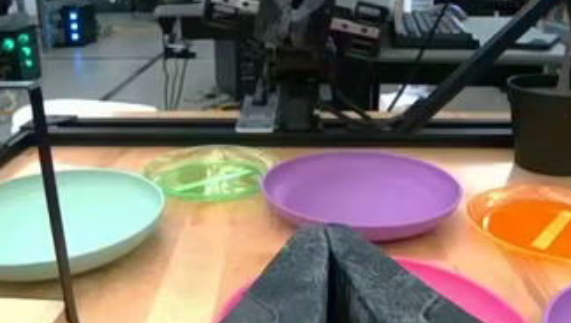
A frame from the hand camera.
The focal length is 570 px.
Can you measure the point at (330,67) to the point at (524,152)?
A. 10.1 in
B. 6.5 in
A.
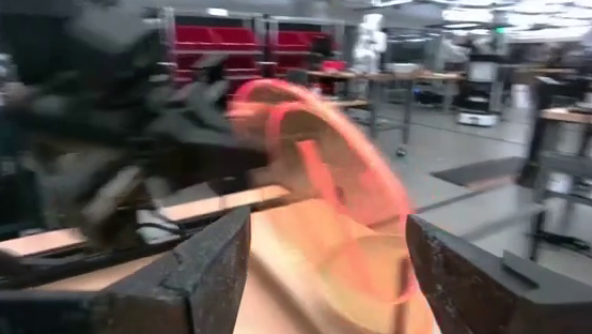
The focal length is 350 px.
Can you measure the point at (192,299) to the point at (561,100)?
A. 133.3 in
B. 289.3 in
A.
